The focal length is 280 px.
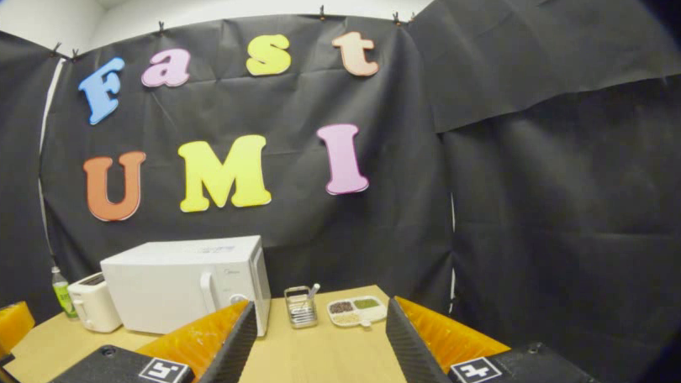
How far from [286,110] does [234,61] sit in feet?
1.16

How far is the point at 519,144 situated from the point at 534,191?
169 mm

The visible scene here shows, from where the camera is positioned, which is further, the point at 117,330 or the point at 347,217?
the point at 347,217

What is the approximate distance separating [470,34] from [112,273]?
142.0cm

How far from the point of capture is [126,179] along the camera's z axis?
0.81 m

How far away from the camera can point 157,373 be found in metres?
0.05

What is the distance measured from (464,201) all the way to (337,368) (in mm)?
808

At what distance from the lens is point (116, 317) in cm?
46.7

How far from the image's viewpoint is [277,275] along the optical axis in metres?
0.94

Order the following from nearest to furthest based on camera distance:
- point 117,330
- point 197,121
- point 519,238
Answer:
point 117,330 → point 519,238 → point 197,121

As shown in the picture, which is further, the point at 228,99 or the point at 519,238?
the point at 228,99

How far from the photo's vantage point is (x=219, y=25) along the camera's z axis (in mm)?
941

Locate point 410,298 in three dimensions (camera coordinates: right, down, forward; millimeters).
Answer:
(308, 509, 1039)

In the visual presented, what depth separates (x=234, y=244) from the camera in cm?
72.8

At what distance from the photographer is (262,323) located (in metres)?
0.58

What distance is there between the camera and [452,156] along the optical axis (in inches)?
39.60

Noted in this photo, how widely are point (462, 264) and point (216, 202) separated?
39.56 inches

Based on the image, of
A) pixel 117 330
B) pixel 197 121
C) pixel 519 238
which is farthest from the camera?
pixel 197 121

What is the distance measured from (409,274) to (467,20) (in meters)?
1.17

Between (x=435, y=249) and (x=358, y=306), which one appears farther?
(x=435, y=249)

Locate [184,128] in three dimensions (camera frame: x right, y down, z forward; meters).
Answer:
(-0.599, -0.284, 0.900)

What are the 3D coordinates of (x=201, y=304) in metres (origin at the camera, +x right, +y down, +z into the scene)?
(-0.323, 0.305, 0.526)

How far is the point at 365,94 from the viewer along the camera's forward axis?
104.6 cm
